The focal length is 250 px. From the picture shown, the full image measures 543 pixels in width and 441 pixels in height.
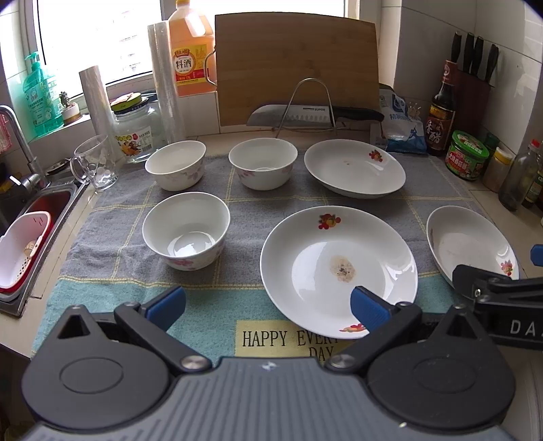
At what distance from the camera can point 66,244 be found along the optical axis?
340mm

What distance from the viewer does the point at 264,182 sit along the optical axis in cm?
38.2

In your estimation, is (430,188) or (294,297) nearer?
(294,297)

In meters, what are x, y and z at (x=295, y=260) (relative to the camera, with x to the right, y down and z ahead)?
(0.031, 0.040, 0.303)

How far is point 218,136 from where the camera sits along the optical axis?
0.578 meters

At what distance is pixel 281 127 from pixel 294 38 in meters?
0.201

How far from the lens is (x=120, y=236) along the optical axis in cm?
34.8

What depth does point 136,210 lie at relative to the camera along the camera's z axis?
0.389m

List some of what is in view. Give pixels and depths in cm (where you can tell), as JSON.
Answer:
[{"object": "glass mug", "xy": [95, 163]}, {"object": "cutting board", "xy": [297, 68], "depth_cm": 44.6}, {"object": "sink", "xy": [55, 199], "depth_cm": 45.6}, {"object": "grey mat", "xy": [258, 204], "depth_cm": 39.1}]

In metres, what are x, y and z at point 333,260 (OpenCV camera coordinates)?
(0.078, 0.041, 0.302)

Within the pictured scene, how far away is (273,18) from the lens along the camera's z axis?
1.274 ft

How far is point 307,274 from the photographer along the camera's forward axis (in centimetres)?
28.8

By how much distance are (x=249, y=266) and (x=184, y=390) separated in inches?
10.24

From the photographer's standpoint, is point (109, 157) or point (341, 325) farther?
point (109, 157)

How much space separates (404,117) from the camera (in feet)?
1.625

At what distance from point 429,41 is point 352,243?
1.881 ft

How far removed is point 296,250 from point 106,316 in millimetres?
248
